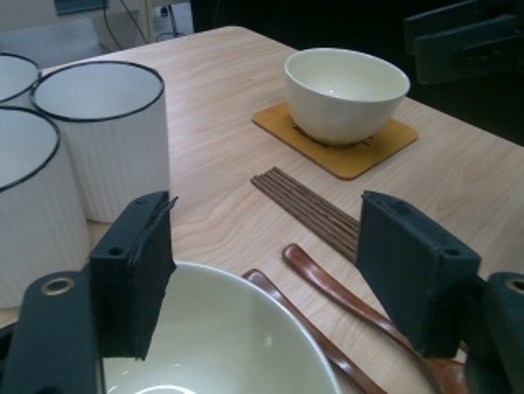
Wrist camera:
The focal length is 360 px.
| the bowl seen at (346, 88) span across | 4.1 in. |
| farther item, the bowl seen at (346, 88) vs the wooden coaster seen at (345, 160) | The bowl. |
